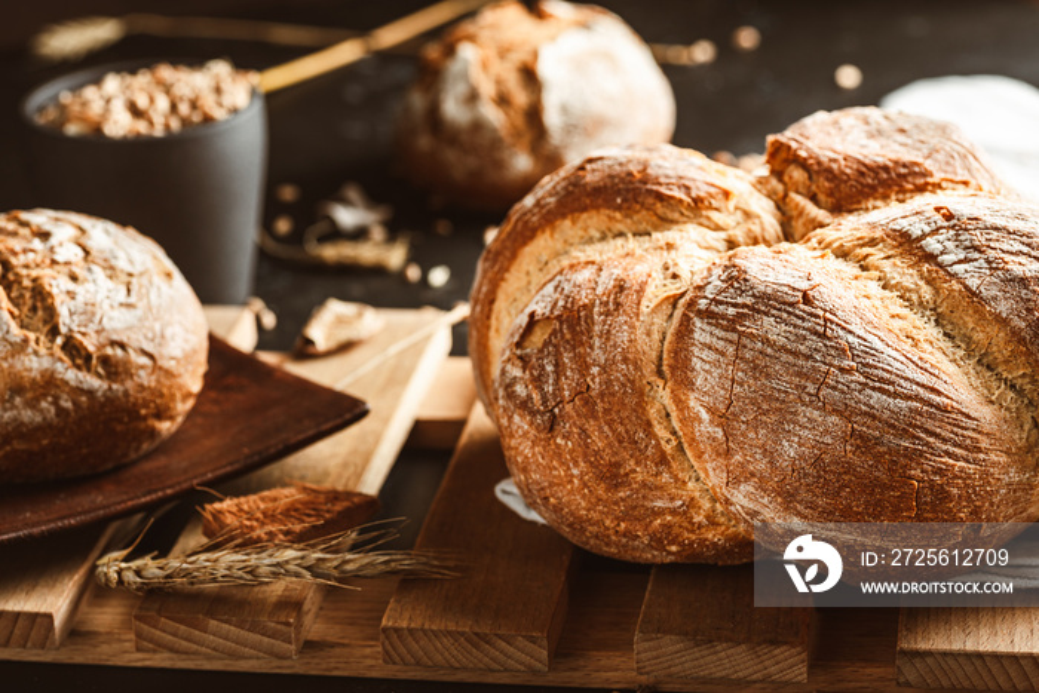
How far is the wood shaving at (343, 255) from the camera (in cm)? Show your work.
Endpoints: (261, 249), (409, 254)
Real size ≈ 30.2 cm
Size in the image = √((409 − 261)² + (254 − 249)²) = 148 px
Focal length ≈ 1240 px
Distance = focal length × real size / size in the image = 1240 × 30.2 / 148 = 253.0 cm
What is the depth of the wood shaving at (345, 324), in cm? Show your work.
Endpoints: (294, 351), (383, 316)
Real size ≈ 15.2 cm
Size in the image = √((383 − 294)² + (351 − 316)²) = 96 px
Distance = focal length × real size / size in the image = 1240 × 15.2 / 96 = 196.3 cm
